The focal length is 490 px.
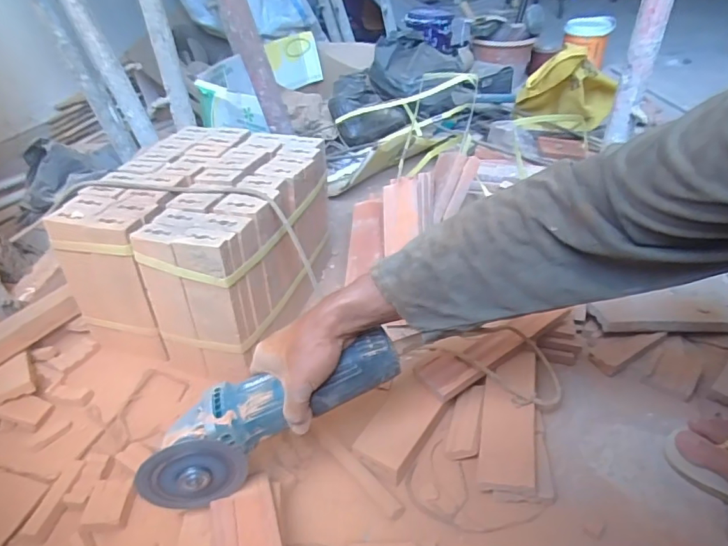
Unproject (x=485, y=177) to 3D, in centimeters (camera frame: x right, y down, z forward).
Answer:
(24.9, -19.7, 101.5)

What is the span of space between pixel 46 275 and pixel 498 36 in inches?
59.16

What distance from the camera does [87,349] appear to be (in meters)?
0.760

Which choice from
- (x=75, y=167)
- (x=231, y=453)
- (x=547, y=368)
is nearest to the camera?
(x=231, y=453)

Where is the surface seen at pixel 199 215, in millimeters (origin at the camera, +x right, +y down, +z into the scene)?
(-214, -75, 642)

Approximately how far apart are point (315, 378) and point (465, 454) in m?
0.246

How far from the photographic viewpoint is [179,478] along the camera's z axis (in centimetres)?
46.0

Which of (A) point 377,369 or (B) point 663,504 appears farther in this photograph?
(B) point 663,504

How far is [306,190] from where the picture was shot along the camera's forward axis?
770 mm

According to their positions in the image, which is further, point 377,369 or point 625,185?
point 377,369

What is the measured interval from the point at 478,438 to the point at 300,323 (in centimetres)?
28.4

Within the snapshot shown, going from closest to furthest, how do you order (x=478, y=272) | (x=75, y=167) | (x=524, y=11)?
(x=478, y=272) → (x=75, y=167) → (x=524, y=11)

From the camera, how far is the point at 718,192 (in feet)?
0.919

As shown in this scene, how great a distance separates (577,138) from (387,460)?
909 mm

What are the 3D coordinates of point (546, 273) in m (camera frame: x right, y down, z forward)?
(0.144, 0.000, 0.390)

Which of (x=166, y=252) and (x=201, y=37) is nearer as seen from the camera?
(x=166, y=252)

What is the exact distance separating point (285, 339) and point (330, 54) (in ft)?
4.050

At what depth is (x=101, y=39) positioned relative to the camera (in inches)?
35.52

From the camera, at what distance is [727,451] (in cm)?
55.7

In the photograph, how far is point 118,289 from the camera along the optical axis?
68.1 centimetres

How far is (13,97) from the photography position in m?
1.295

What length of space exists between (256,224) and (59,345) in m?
0.397

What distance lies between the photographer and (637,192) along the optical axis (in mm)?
320
